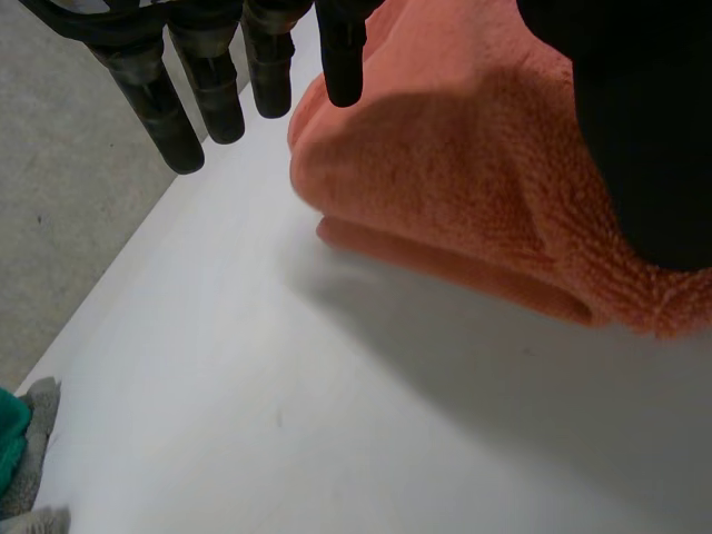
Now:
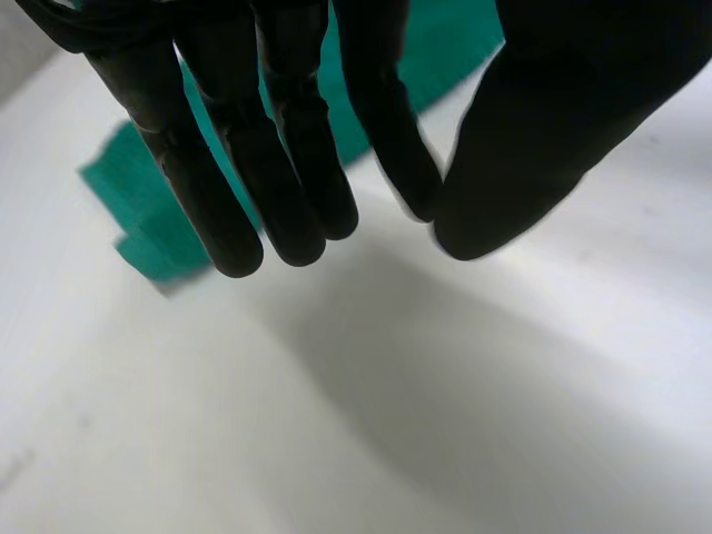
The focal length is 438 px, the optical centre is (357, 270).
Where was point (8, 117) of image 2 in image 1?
[148, 228]
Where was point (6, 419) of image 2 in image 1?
out of view
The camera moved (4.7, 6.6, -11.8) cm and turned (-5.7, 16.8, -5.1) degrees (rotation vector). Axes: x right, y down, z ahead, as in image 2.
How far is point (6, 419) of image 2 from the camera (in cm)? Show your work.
Same point in image 1: out of view, so can't triangulate
Depth by eye ≈ 26.0 cm
